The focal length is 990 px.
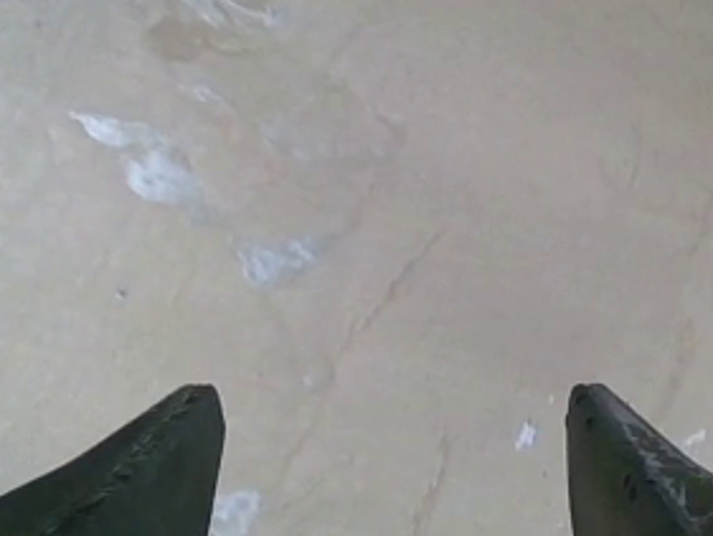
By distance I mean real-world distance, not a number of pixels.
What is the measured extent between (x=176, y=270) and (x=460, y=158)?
0.082 m

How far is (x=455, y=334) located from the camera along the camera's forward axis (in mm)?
277

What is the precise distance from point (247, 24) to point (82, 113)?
1.88 inches

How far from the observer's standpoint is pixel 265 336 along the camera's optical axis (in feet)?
0.878

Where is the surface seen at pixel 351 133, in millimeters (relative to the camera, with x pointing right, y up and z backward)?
(-1, 36, -267)

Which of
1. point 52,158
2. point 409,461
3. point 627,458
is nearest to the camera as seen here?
point 627,458

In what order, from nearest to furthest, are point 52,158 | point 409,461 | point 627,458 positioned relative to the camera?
point 627,458 < point 52,158 < point 409,461

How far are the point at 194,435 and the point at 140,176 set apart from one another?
0.459 feet

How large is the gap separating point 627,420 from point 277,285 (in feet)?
0.510

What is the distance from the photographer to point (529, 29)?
27.3cm

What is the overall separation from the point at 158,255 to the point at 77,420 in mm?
47

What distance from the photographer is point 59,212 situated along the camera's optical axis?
256 mm

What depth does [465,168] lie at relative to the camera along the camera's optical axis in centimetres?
27.4

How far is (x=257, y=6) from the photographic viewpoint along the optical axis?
0.853 feet

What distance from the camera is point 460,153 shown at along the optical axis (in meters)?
0.273

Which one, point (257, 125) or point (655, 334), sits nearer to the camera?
point (257, 125)

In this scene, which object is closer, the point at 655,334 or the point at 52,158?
the point at 52,158

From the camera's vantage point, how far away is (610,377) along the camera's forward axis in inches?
11.26

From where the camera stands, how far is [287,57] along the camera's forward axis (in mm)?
262

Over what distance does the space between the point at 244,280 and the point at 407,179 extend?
5.2 centimetres

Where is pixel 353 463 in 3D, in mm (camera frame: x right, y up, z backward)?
(0, -54, -274)

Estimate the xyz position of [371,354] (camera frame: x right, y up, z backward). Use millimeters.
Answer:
(5, -24, -273)

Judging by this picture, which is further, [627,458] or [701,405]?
[701,405]
